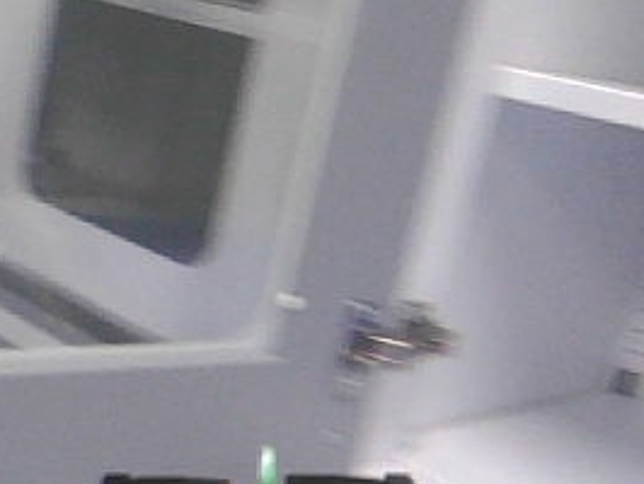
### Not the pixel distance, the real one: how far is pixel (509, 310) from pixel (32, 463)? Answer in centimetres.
46.4

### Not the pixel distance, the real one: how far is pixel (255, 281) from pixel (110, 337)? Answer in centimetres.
10.6

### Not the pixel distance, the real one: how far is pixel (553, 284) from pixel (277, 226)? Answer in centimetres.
37.2

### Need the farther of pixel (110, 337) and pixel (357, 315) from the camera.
pixel (357, 315)

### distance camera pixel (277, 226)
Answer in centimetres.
67.1

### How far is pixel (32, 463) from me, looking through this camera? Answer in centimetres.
58.3

